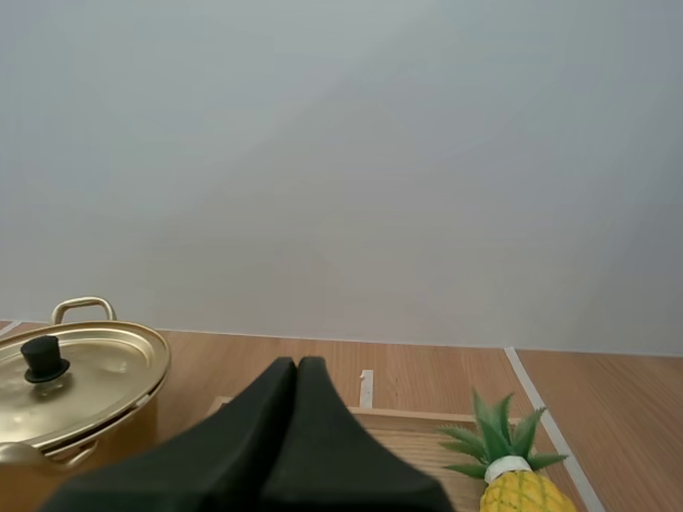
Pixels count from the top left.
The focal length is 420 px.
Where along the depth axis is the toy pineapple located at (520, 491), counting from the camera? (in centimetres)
22.6
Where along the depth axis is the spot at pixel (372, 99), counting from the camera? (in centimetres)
41.5
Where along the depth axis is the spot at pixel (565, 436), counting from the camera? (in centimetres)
35.6
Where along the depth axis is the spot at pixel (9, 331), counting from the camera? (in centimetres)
51.7
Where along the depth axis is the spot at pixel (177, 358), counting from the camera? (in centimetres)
46.7
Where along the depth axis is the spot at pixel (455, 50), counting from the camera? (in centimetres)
39.4
